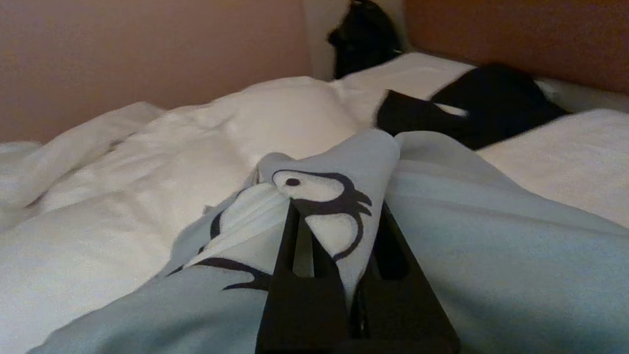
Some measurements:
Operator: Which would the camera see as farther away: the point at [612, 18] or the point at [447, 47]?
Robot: the point at [447, 47]
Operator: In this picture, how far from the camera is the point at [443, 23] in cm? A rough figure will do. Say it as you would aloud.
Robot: one hundred twenty-five centimetres
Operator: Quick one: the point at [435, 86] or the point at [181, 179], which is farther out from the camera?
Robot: the point at [435, 86]
